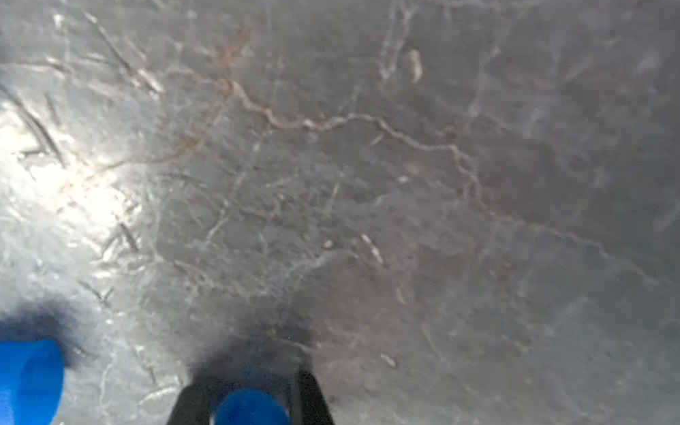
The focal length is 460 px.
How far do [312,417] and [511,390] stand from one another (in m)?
0.045

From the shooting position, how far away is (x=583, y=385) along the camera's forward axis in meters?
0.113

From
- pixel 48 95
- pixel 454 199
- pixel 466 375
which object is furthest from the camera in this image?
pixel 466 375

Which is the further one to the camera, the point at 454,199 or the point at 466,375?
the point at 466,375

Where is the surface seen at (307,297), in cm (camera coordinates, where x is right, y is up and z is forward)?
(-0.7, -1.5, 9.2)

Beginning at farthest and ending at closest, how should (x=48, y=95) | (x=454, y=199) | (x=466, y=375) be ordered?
1. (x=466, y=375)
2. (x=454, y=199)
3. (x=48, y=95)

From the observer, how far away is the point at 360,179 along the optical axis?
0.082 meters

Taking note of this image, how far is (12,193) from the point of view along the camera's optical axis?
0.072 meters

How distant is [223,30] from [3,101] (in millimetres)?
39

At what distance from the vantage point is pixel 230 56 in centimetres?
6.9

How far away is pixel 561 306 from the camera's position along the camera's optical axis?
102mm

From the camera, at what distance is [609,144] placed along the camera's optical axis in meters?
0.087

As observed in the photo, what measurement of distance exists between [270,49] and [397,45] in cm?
2.0

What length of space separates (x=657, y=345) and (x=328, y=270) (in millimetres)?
68

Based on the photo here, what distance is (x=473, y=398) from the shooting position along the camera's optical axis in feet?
0.363

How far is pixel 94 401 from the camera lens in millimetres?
97

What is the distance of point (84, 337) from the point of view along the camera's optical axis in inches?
3.50

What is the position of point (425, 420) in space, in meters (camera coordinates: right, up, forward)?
(0.017, -0.042, 0.112)

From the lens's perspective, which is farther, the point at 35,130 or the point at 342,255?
the point at 342,255

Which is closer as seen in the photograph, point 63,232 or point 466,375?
point 63,232

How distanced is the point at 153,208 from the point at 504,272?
0.066m

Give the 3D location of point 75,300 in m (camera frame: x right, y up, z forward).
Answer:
(-0.053, -0.017, 0.084)

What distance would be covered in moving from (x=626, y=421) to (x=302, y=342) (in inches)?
2.87
